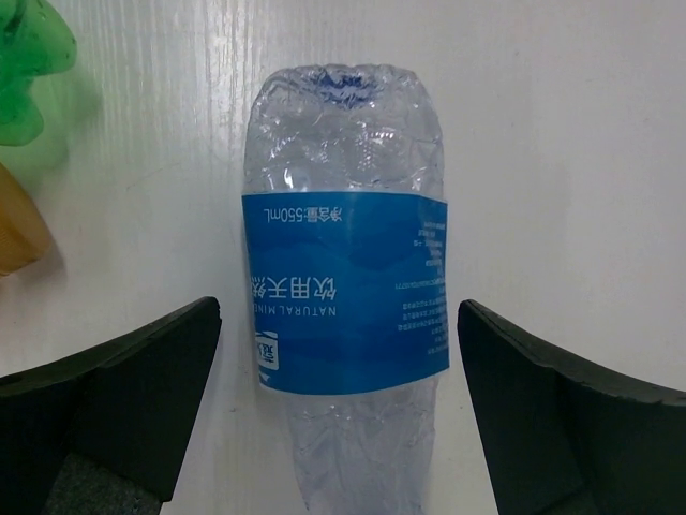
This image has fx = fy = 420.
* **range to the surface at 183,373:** 11.9 cm
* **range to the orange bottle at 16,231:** 12.5 cm
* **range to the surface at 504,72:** 19.7 cm
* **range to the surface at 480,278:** 20.2 cm
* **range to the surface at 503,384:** 10.4 cm
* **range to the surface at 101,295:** 15.9 cm
